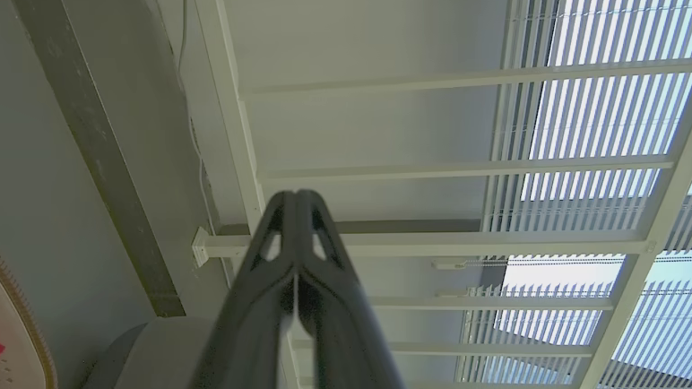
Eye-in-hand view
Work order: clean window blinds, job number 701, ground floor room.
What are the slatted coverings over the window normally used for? Blocking or controlling sunlight
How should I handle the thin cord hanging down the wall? Move it gently and avoid yanking it or letting it snag on the gripper.
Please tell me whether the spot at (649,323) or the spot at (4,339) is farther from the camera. The spot at (649,323).
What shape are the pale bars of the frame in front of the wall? Long, straight and narrow
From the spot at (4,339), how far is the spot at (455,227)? 101.2 cm.
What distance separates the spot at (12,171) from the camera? 53.0 cm.
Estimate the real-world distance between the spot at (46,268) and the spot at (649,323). 148.4 cm.
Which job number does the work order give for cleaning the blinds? The work order gives job number 701.
